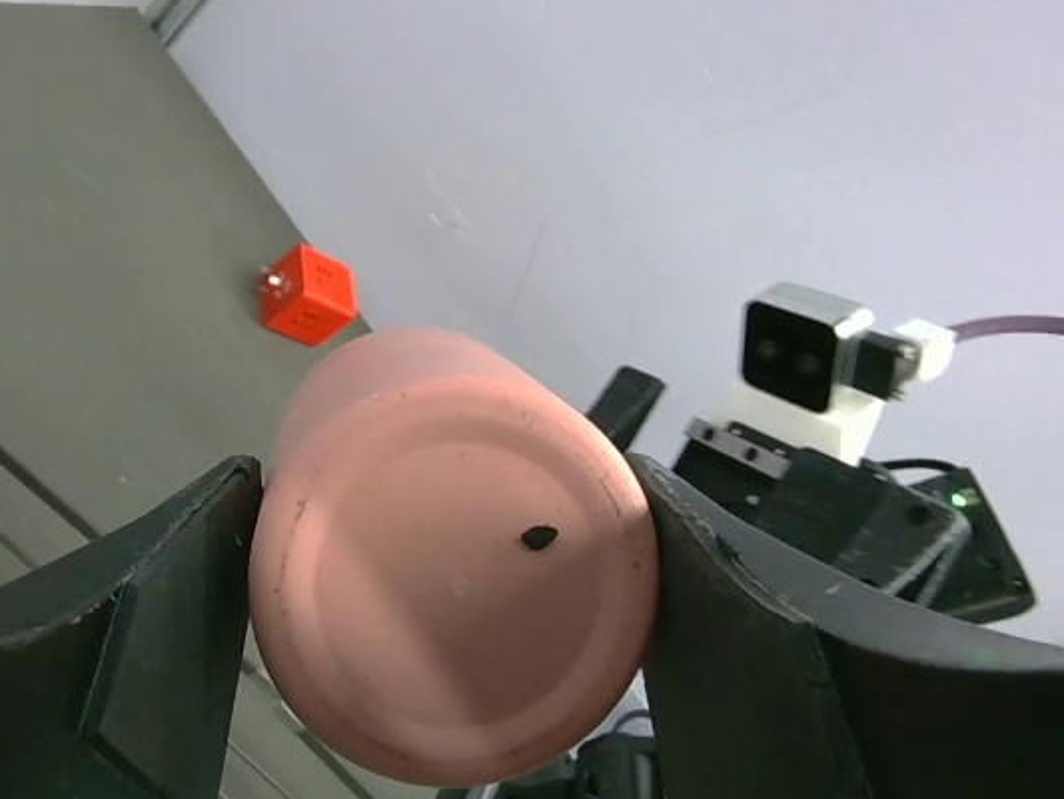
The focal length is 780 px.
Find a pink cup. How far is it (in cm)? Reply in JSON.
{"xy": [454, 548], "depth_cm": 11.3}
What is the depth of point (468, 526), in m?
0.113
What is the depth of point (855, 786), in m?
0.064
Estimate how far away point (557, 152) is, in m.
0.708
